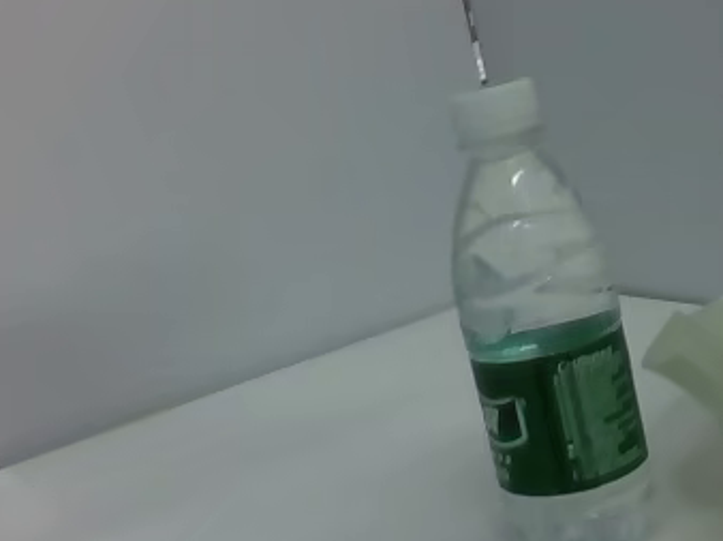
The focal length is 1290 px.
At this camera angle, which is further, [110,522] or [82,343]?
[82,343]

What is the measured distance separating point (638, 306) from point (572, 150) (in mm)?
121

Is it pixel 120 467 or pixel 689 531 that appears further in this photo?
pixel 120 467

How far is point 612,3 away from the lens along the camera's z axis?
30.88 inches

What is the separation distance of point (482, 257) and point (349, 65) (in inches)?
18.64

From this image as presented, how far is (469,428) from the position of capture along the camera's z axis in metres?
0.670

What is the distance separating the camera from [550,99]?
877 millimetres

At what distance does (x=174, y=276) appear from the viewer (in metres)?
0.874

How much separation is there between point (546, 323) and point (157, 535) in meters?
0.265

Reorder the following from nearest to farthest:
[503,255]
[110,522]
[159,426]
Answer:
[503,255], [110,522], [159,426]

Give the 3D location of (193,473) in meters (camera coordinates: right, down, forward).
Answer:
(-0.092, 0.111, 0.715)

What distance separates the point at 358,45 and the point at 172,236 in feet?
0.610

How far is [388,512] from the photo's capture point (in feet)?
1.908

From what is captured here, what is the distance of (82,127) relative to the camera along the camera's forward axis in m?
0.847

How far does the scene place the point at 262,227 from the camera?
0.894 metres

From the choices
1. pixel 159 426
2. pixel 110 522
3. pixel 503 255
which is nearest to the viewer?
pixel 503 255

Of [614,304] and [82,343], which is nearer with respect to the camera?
[614,304]

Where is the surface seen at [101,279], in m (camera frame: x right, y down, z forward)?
(-0.168, 0.006, 0.858)

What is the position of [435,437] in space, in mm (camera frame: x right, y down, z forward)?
(38, 87, 671)

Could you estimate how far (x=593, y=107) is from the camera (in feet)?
2.732

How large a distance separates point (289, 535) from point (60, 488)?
0.215 meters

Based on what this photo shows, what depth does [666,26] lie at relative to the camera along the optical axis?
0.743 metres

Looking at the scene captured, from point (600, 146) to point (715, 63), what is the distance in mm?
137
